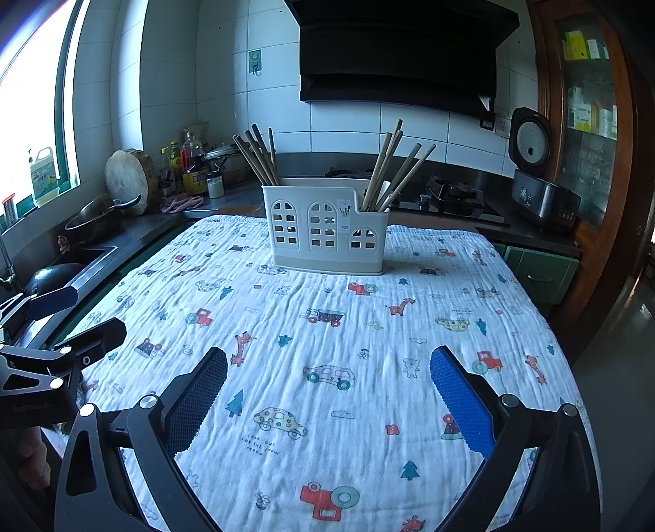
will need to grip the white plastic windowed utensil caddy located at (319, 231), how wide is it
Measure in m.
0.185 meters
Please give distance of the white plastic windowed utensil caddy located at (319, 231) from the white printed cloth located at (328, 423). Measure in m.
0.271 meters
